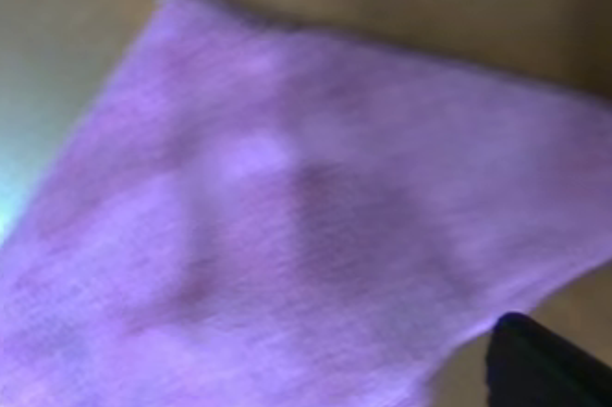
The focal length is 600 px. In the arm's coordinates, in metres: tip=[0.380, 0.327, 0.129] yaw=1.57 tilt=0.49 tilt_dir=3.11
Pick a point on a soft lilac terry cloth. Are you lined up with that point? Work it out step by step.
Soft lilac terry cloth: pixel (324, 195)
Going straight down, the gripper lands at: (229, 247)
Offset right in the picture: about 0.037 m
Offset up in the picture: about 0.020 m
Picture right, in the arm's axes = (cos(yaw), sin(yaw)) = (cos(1.57), sin(1.57)) = (0.001, 1.000)
Picture up, in the arm's axes = (-sin(yaw), cos(yaw)) = (-1.000, 0.001)
Move = offset right * picture right + offset up * picture up = 0.037 * (0.001, 1.000) + 0.020 * (-1.000, 0.001) = (-0.020, 0.037) m
Goal = tip + move = (0.380, 0.327) + (-0.020, 0.037) = (0.360, 0.364) m
Length of the move = sqrt((-0.020)^2 + 0.037^2) = 0.042 m
Lined up (within 0.02 m)? 0.042 >= 0.02, so no
